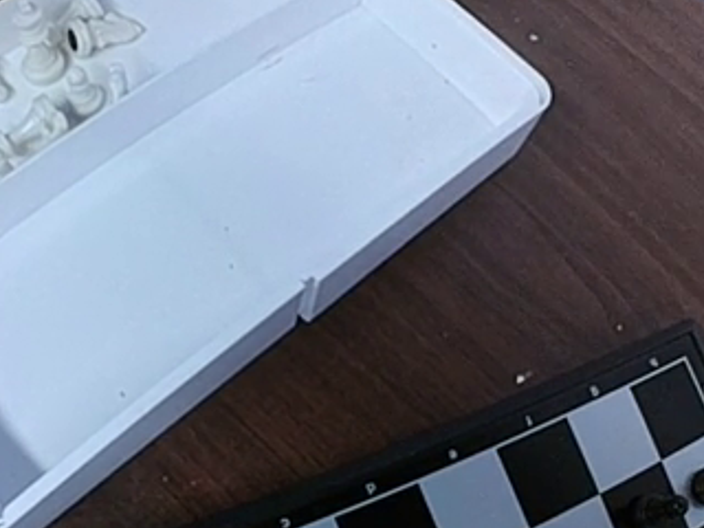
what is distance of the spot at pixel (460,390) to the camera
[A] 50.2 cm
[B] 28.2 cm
[B] 28.2 cm

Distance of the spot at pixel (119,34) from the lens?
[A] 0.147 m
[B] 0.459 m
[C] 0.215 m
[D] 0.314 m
[D] 0.314 m

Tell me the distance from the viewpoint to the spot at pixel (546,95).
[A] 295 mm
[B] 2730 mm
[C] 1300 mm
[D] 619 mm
[A] 295 mm

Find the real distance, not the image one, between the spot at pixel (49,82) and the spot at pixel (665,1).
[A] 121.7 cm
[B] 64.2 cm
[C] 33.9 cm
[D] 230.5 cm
[C] 33.9 cm

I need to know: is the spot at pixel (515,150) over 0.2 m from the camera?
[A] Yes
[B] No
[A] Yes

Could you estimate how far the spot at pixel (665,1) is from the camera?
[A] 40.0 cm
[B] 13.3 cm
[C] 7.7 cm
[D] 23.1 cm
[A] 40.0 cm

